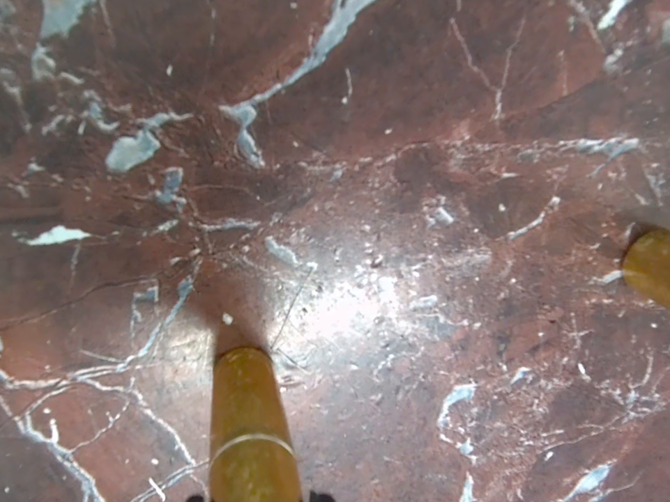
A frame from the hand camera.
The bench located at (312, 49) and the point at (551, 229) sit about 80 millimeters from each other.
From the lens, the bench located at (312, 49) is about 108 millimeters away.
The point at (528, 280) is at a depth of 144 millimeters.
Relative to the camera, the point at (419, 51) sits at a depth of 114 millimeters.
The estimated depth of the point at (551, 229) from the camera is 140 millimeters.
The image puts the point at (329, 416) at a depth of 143 millimeters.
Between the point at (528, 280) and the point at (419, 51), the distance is 69 millimeters.
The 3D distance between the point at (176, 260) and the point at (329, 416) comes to 65 millimeters.
